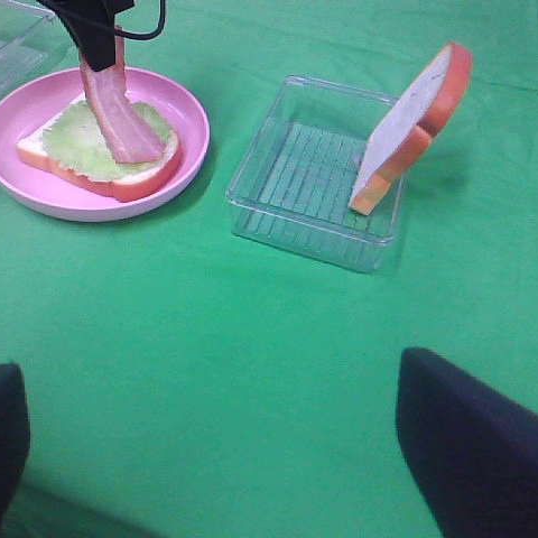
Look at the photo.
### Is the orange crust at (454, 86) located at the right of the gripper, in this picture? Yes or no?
yes

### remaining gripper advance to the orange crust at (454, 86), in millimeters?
322mm

